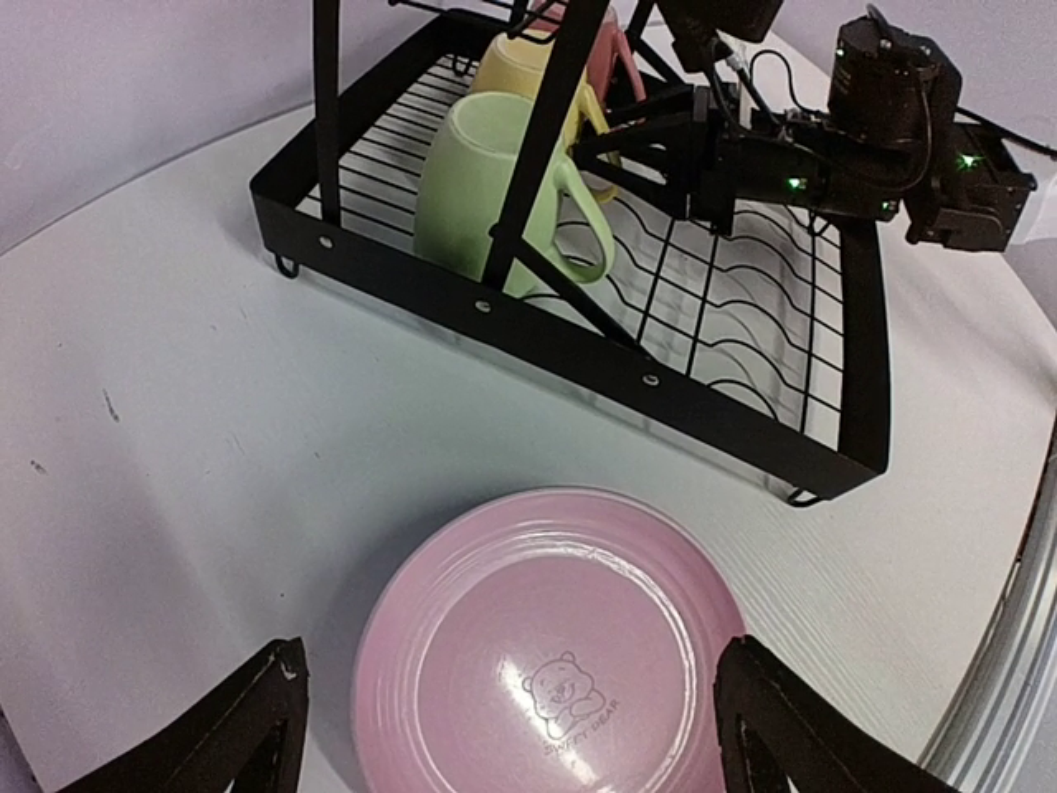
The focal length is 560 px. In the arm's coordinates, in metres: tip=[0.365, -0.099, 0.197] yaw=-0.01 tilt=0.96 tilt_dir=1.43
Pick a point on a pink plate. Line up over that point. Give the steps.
Pink plate: at (554, 661)
Going straight down, the gripper lands at: (445, 672)
Error right in the picture: about 0.052 m
Error up in the picture: about 0.007 m
Picture right, in the arm's axes = (cos(yaw), sin(yaw)) = (cos(-0.01), sin(-0.01)) = (1.000, -0.010)
Picture up, in the arm's axes = (-sin(yaw), cos(yaw)) = (0.010, 1.000)
Move = error right * picture right + error up * picture up = 0.052 * (1.000, -0.010) + 0.007 * (0.010, 1.000) = (0.052, 0.006) m
Target = tip + move = (0.365, -0.099) + (0.052, 0.006) = (0.417, -0.093) m
Length of the move = sqrt(0.052^2 + 0.006^2) = 0.052 m
Lined up already (within 0.02 m)? 0.052 >= 0.02, so no
